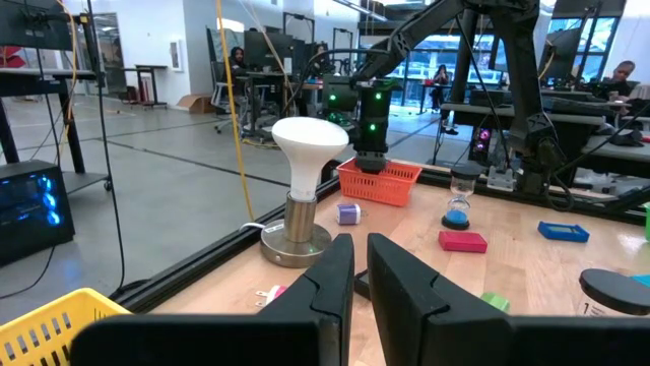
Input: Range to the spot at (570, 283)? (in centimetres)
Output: 41.5 centimetres, roughly.
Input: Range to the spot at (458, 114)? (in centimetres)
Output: 112.3 centimetres, roughly.
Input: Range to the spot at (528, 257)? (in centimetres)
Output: 47.0 centimetres, roughly.
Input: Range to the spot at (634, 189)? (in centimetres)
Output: 60.6 centimetres, roughly.
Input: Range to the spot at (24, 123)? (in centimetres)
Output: 379.7 centimetres, roughly.
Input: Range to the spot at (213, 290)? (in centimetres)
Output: 37.2 centimetres, roughly.
